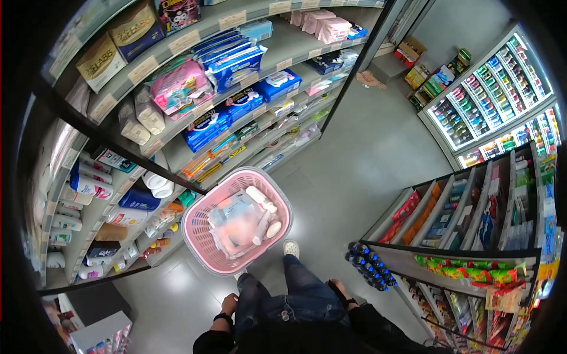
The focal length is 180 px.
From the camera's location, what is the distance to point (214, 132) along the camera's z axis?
509 mm

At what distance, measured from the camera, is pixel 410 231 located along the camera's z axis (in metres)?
0.977

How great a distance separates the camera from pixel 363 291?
1.430 metres

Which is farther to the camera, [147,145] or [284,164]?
[284,164]

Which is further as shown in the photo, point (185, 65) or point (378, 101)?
point (378, 101)

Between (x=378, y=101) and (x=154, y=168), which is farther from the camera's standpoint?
(x=378, y=101)

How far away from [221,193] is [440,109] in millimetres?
2300

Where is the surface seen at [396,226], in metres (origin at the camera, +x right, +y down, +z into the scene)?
(0.811, 0.325, 1.241)

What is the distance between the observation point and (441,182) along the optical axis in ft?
3.491

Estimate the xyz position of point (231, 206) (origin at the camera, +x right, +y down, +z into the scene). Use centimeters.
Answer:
(-26.2, 8.9, 74.3)

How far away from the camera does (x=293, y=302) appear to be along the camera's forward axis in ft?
1.327

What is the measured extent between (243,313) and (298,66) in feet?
2.896

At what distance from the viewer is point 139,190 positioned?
45.2 cm

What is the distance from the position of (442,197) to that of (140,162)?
56.15 inches

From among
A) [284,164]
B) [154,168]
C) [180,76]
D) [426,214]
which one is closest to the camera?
[180,76]

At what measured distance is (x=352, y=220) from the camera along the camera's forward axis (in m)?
1.530

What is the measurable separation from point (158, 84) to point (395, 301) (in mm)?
2819

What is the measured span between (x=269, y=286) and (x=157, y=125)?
1254mm

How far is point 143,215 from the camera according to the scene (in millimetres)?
539

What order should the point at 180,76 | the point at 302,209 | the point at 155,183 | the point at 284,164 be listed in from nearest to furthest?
the point at 180,76 → the point at 155,183 → the point at 284,164 → the point at 302,209

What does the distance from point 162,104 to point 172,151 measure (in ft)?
1.005

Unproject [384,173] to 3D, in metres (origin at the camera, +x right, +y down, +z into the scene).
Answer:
(0.848, -0.107, 1.545)

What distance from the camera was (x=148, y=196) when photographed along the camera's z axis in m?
0.518
